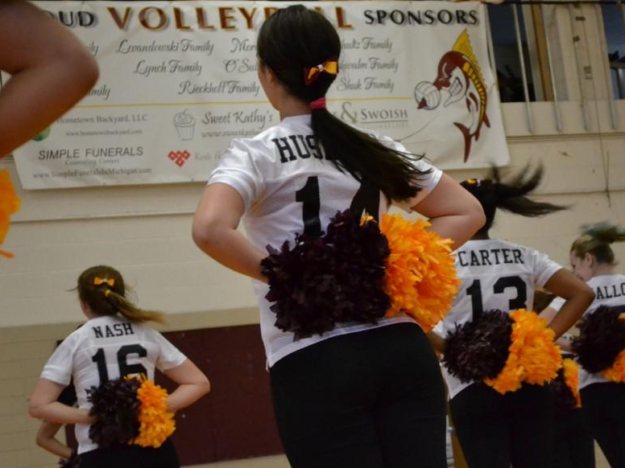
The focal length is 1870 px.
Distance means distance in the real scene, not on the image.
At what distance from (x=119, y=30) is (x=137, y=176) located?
1.33 m

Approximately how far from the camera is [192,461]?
16.2 meters

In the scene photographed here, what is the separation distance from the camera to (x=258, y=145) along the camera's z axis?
4440mm

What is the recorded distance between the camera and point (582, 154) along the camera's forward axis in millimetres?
19469

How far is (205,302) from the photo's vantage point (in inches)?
657

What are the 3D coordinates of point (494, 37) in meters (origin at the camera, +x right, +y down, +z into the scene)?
(1.91, -2.06, 19.55)

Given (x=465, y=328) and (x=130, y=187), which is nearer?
(x=465, y=328)

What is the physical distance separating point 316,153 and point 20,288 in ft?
38.0

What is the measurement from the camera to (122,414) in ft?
28.9

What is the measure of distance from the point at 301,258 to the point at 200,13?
43.3 feet

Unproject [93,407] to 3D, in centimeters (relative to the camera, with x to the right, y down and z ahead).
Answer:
(-107, 84, 908)

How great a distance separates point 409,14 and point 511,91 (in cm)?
166

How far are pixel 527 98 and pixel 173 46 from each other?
4106mm

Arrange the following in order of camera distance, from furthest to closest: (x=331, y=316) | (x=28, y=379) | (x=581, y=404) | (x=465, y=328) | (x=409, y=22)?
(x=409, y=22)
(x=28, y=379)
(x=581, y=404)
(x=465, y=328)
(x=331, y=316)

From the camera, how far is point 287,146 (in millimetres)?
4473

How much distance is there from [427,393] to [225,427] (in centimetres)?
1245

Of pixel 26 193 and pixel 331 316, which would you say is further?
pixel 26 193

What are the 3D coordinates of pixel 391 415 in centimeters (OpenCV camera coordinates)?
(18, 40, 413)

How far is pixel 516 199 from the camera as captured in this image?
8268 millimetres

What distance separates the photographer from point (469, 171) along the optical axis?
60.6ft

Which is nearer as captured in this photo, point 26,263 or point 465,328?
point 465,328

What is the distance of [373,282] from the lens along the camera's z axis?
4269 mm

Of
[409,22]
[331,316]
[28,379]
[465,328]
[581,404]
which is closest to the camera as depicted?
[331,316]
